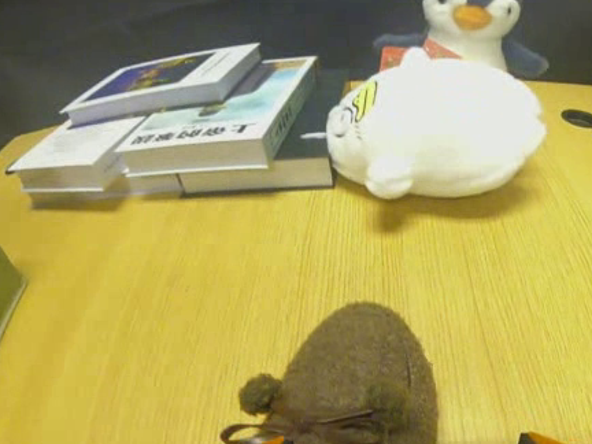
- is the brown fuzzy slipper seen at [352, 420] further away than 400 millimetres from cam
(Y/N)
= N
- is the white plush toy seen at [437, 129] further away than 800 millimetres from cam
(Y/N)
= N
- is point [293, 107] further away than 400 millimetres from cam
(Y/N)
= Y
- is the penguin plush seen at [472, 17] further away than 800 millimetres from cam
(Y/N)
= N
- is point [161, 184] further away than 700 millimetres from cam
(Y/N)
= N
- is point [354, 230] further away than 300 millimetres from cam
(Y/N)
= Y
